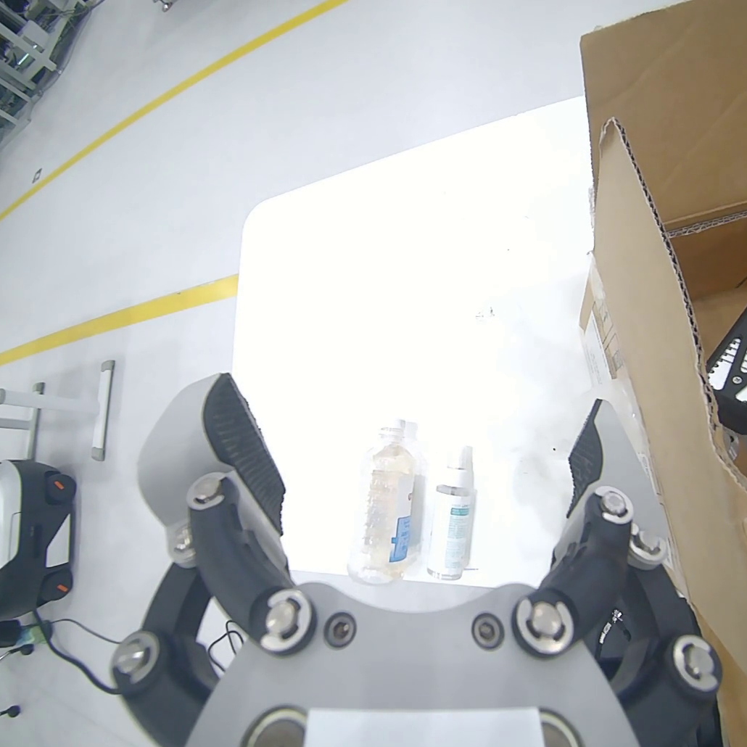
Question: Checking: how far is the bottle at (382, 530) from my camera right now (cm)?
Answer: 37.9 cm

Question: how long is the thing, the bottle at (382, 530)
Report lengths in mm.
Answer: 178 mm

